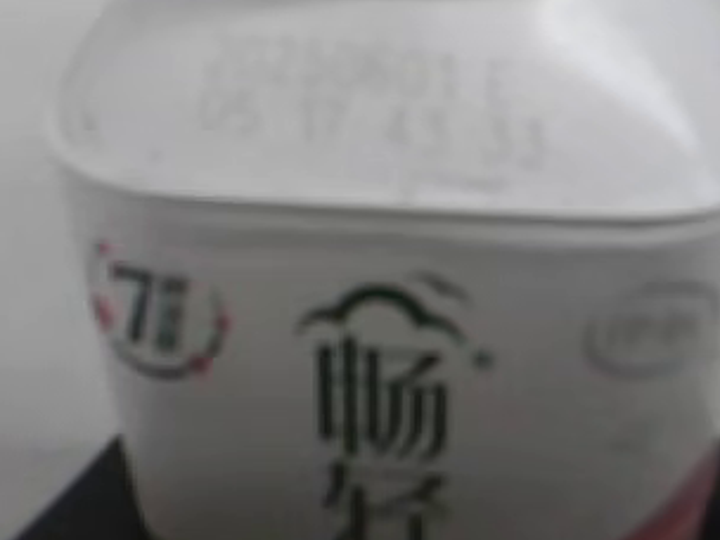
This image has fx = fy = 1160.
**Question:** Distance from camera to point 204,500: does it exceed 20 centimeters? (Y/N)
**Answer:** N

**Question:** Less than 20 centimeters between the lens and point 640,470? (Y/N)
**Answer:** Y

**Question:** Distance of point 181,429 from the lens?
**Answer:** ~8.4 centimeters

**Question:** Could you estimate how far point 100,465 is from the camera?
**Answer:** ~10.3 centimeters

